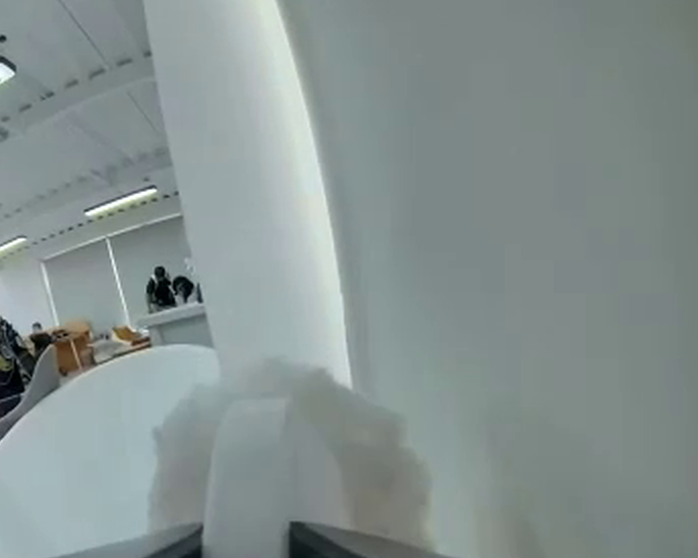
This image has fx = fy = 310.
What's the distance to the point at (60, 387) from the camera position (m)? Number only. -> 0.67
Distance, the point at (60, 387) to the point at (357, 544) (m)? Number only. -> 1.13
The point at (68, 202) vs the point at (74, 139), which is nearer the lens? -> point at (74, 139)
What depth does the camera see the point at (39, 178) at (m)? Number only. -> 2.61
